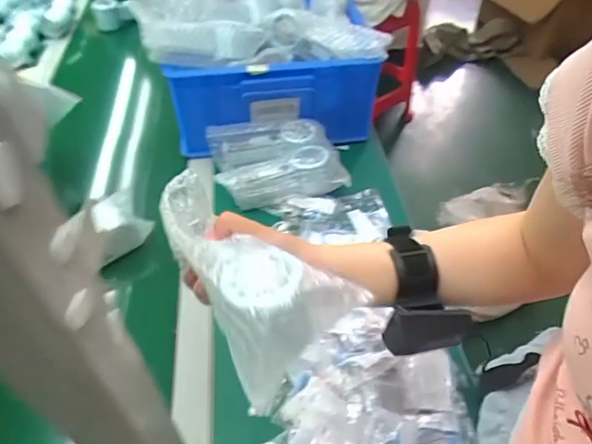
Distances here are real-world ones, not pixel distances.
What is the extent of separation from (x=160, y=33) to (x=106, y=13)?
0.522 metres

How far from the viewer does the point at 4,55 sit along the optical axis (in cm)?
90.5

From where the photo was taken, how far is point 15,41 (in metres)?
0.929

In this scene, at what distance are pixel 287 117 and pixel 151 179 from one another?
0.870ft

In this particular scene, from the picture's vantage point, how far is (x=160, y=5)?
720mm

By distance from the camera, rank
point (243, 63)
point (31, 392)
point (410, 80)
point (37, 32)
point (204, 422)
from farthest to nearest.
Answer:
point (410, 80)
point (37, 32)
point (243, 63)
point (31, 392)
point (204, 422)

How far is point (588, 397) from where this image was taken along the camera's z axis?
220 millimetres

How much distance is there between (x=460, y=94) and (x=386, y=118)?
0.668m

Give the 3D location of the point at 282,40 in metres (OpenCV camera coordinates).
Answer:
(-0.022, -0.284, 0.714)

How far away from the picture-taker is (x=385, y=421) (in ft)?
1.486

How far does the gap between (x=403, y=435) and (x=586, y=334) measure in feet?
0.914

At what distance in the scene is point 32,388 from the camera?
0.590 metres

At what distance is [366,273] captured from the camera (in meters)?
0.369

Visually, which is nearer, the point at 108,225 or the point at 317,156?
the point at 108,225

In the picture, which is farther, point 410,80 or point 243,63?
point 410,80

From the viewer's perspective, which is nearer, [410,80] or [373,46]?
[373,46]

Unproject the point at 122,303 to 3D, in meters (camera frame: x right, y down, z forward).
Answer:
(-0.233, 0.109, 0.614)

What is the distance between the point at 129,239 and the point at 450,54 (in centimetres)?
253.9

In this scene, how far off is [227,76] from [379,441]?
0.521 meters

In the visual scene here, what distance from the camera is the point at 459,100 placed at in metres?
2.450

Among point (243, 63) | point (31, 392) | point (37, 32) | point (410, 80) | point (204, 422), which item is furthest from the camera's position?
point (410, 80)

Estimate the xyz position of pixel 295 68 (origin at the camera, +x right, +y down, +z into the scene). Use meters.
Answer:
(-0.001, -0.229, 0.683)

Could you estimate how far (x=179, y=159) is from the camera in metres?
0.801
